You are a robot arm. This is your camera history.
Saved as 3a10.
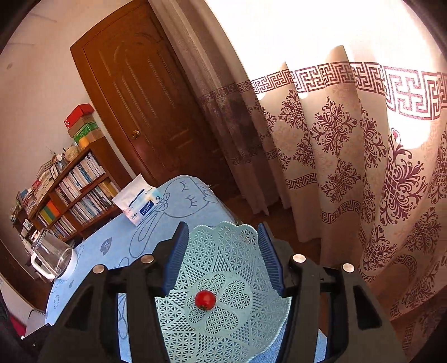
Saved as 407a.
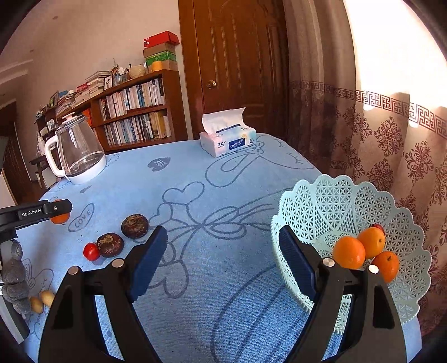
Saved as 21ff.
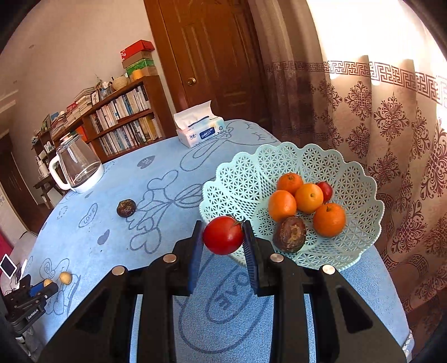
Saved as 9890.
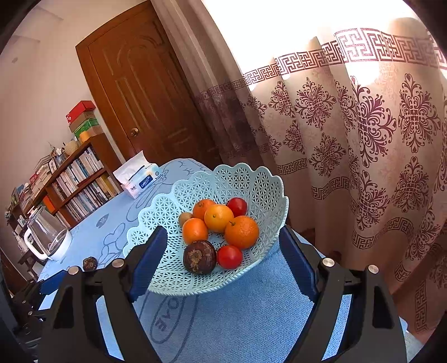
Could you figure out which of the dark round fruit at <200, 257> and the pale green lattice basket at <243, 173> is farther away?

pale green lattice basket

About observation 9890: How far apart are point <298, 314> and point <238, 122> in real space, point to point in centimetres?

96.7

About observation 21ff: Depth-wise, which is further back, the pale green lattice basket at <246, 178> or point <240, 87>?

point <240, 87>

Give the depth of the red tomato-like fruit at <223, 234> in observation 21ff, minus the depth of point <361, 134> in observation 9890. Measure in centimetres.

-9.1

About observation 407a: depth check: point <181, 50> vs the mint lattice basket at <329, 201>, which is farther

point <181, 50>

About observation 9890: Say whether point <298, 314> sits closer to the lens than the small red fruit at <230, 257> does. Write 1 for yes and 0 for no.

1

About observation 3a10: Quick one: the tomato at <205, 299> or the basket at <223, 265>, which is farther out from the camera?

basket

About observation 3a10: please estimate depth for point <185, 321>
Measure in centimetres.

18.7

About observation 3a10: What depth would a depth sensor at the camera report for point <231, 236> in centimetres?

24.8

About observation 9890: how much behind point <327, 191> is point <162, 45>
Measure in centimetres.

51.3

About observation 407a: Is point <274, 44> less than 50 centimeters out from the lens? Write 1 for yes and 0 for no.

0

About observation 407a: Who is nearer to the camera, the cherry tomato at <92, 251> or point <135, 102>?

cherry tomato at <92, 251>

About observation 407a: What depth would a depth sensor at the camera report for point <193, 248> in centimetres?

20.0

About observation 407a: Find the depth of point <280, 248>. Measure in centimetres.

10.4

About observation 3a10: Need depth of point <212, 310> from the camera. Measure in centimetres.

18.9

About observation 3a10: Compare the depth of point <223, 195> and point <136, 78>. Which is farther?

point <223, 195>

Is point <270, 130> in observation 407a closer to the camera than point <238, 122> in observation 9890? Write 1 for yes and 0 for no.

0

